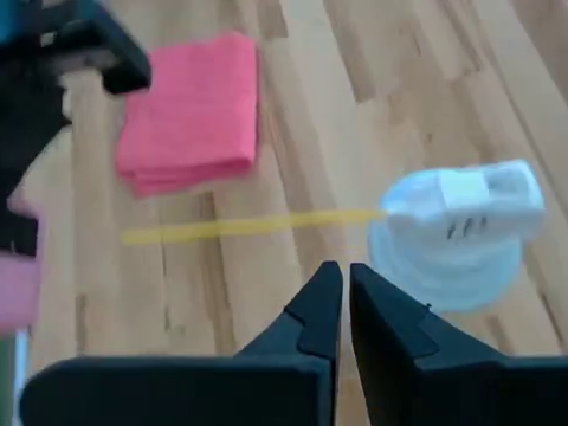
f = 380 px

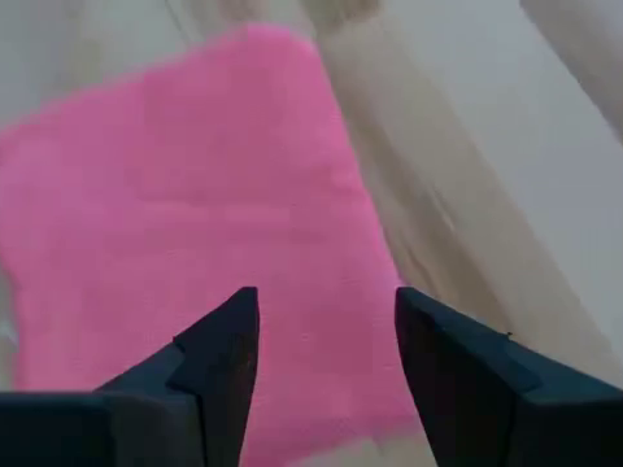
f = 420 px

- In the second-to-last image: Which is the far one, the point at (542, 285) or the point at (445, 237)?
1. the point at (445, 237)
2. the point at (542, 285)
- 2
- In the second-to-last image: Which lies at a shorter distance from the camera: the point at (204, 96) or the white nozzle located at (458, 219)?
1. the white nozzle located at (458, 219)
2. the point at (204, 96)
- 1
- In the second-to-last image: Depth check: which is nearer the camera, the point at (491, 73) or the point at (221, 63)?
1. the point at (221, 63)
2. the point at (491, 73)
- 2
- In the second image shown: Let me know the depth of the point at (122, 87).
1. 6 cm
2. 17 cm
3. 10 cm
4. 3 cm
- 2
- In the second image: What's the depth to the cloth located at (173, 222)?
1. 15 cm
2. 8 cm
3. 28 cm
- 1
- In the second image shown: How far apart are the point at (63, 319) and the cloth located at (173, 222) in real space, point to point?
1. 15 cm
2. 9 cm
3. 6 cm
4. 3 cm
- 3
